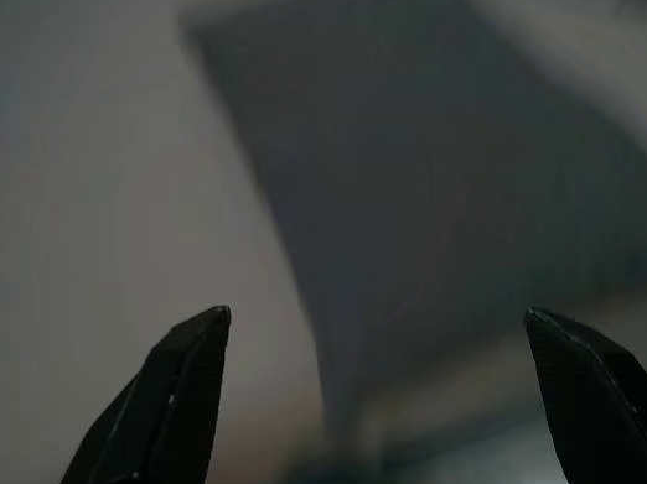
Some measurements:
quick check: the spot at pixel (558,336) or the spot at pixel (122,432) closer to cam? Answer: The spot at pixel (122,432).
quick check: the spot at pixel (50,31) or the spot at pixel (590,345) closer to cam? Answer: The spot at pixel (590,345).
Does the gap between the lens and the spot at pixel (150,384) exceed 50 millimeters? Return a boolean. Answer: True
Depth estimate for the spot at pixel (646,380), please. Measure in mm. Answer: 77 millimeters.
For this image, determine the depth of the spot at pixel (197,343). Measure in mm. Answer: 91 millimeters.
